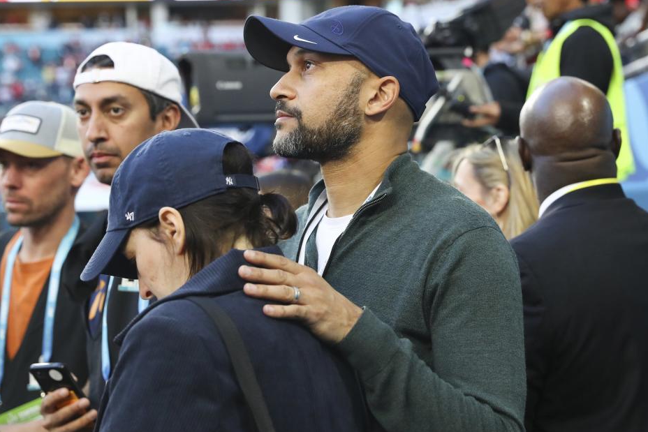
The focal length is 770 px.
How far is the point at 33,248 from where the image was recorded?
3086mm

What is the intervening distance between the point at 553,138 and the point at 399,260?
92 cm

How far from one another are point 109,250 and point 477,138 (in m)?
3.61

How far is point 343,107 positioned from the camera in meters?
1.77

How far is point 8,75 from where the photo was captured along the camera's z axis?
29.6 metres

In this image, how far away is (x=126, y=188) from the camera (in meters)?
1.44

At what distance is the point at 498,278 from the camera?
1.53 m

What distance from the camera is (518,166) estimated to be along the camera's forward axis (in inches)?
119

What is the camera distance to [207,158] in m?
1.45

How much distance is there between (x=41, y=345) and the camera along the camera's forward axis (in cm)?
282

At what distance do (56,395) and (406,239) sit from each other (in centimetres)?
106

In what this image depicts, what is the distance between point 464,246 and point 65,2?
38492mm

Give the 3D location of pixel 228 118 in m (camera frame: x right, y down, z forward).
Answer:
(-0.57, -0.58, 4.64)

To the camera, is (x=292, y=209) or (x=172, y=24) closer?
(x=292, y=209)

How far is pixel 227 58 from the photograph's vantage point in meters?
4.57

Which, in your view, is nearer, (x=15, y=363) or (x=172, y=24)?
(x=15, y=363)

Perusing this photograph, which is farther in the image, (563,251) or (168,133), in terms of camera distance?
(563,251)

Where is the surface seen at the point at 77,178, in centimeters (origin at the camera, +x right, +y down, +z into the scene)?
(-100, -15, 314)

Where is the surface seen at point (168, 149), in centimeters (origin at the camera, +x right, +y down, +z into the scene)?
(-29, -12, 144)

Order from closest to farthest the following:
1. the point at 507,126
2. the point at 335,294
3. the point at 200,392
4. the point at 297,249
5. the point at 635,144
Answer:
the point at 200,392, the point at 335,294, the point at 297,249, the point at 507,126, the point at 635,144

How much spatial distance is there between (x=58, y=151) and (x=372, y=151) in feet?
5.58

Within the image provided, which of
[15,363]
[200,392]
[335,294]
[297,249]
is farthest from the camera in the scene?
[15,363]

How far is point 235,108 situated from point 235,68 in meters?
0.24
